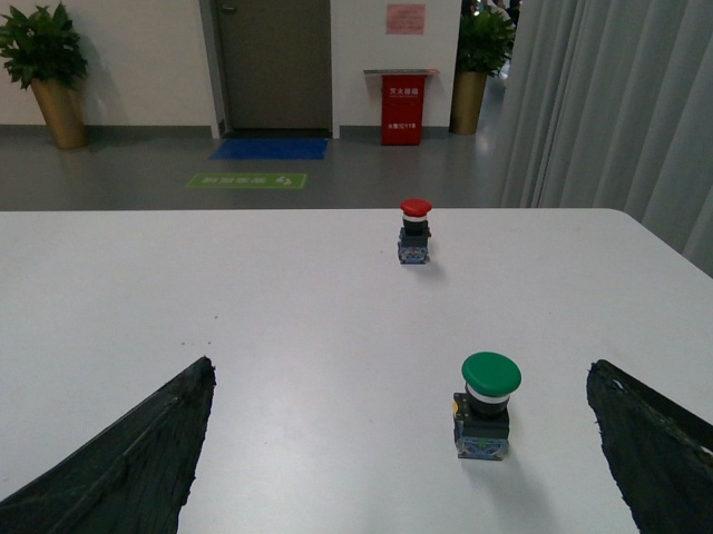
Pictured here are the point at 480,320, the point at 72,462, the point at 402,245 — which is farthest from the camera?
the point at 402,245

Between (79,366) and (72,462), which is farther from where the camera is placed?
(79,366)

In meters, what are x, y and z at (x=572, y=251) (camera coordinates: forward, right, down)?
(0.587, 0.286, -0.027)

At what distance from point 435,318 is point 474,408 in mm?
176

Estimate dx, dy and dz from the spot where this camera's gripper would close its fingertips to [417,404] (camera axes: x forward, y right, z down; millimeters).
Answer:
(257, 40, 84)

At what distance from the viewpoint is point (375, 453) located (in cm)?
31.9

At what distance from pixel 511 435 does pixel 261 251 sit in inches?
14.64

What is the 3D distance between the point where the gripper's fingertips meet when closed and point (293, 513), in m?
0.229

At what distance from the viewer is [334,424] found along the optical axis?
13.45 inches

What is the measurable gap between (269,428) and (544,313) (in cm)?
30.8

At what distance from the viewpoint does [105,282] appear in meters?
0.516

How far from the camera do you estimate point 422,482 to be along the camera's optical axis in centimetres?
30.0

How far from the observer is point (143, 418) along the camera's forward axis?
0.249 ft

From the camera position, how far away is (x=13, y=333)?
1.427ft

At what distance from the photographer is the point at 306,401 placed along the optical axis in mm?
361

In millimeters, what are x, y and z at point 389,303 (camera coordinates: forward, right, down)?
(481, 34, 33)

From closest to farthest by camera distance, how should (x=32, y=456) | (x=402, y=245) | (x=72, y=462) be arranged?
1. (x=72, y=462)
2. (x=32, y=456)
3. (x=402, y=245)

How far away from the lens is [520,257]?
0.568 meters

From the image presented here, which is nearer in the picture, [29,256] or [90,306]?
[90,306]

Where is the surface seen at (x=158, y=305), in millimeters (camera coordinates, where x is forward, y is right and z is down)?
(477, -215, 36)

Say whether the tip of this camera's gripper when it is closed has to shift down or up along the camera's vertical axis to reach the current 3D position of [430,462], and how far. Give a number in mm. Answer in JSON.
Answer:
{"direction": "down", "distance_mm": 112}

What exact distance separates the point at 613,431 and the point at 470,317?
37.7 centimetres

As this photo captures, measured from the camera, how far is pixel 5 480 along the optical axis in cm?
30.1

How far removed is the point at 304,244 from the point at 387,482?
13.87 inches

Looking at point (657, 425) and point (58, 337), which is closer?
point (657, 425)

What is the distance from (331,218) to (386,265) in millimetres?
148

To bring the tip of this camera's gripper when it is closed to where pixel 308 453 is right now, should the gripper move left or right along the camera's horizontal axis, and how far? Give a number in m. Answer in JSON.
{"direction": "left", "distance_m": 0.044}
